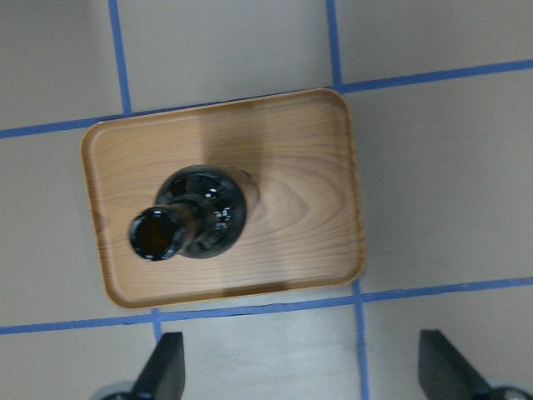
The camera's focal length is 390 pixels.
Q: Does the hand's line of travel pass the tray near 301,241 at a distance of 2 cm or less?
A: no
Q: Question for the scene: gripper goes 20 cm ahead in its facing direction — is the tray near 301,241 still beyond it?
A: yes
